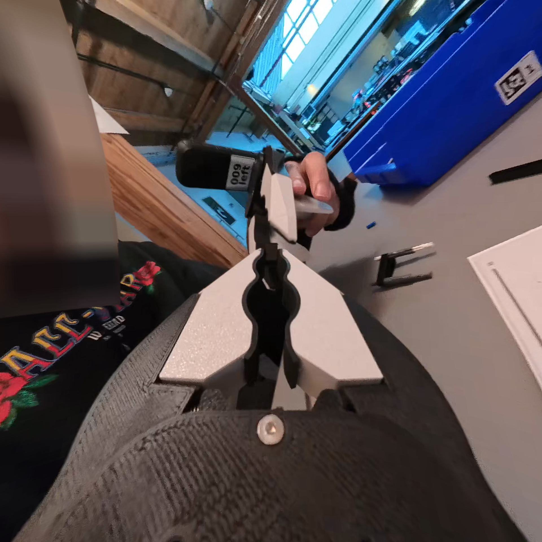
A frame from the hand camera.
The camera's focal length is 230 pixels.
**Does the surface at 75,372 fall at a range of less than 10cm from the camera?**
no

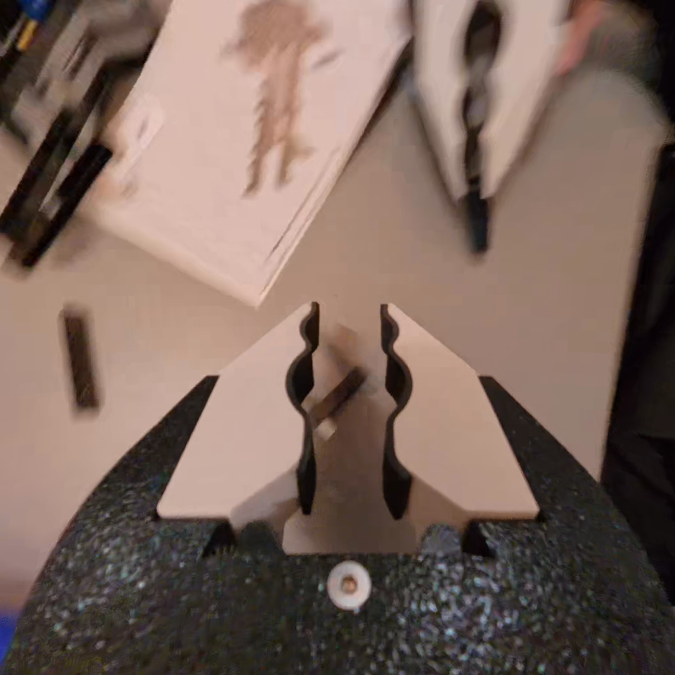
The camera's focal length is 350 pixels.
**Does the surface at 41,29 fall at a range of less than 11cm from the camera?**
no

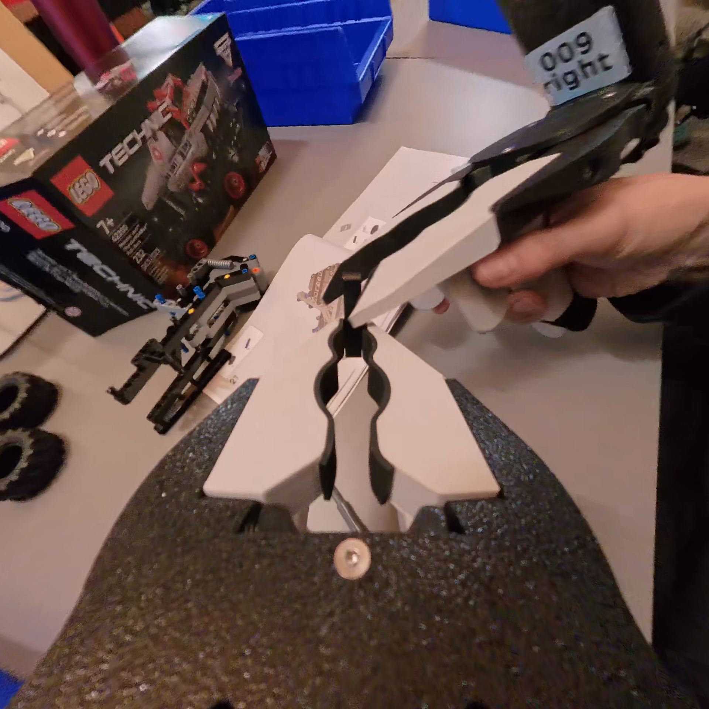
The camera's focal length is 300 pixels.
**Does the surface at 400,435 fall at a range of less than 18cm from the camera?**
yes

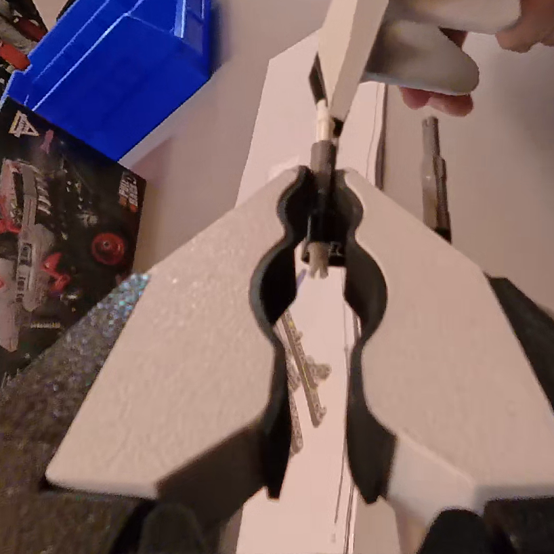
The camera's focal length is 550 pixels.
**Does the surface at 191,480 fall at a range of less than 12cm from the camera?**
yes

